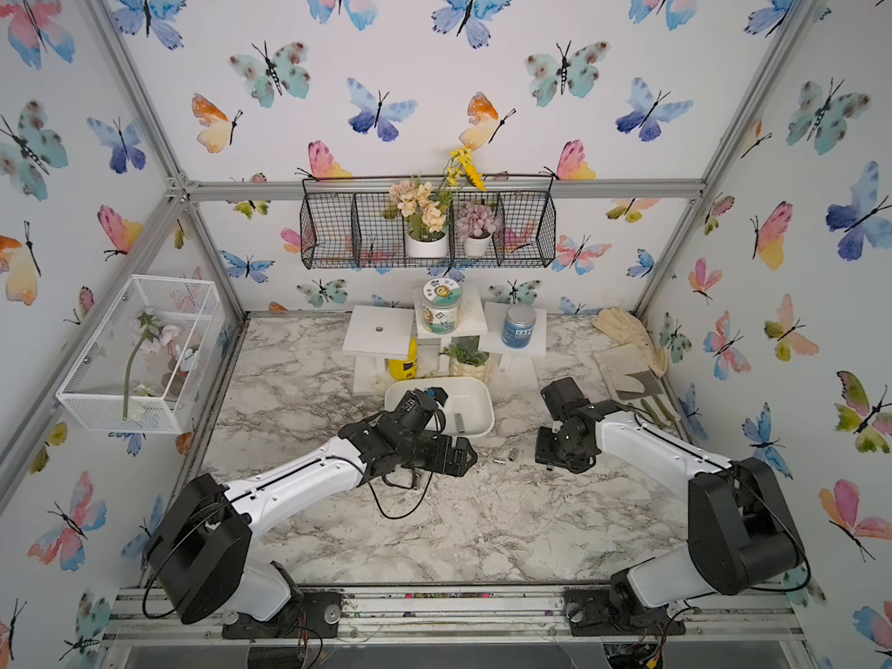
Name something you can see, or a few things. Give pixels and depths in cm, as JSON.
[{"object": "aluminium base rail", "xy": [540, 609], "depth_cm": 76.7}, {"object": "beige flowers white pot", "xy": [425, 235], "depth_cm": 95.1}, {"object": "small succulent pot", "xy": [464, 363], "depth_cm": 100.0}, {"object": "white storage box", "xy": [469, 406], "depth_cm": 104.4}, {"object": "purple flowers white pot", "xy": [475, 224], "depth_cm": 91.2}, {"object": "beige work glove", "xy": [621, 323], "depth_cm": 120.5}]
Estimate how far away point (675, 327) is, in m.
1.112
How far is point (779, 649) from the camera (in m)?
0.725
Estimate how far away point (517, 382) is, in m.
1.067
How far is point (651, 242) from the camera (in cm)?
108.5
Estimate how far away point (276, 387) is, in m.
1.080
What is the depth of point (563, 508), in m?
0.882
